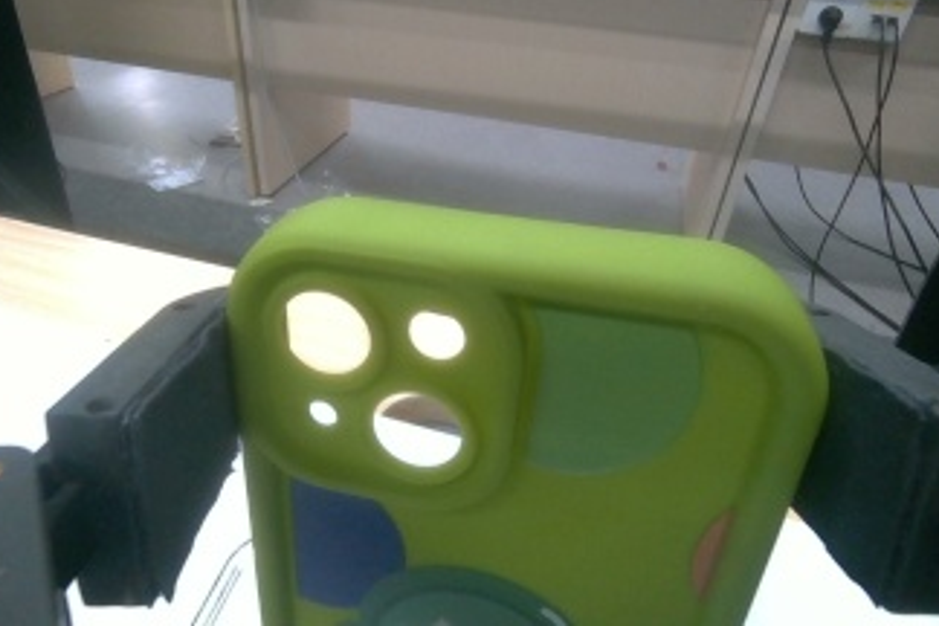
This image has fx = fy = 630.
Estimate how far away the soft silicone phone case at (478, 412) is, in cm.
8.4
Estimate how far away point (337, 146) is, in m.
2.027
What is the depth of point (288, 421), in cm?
9.0
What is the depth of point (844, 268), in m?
1.469
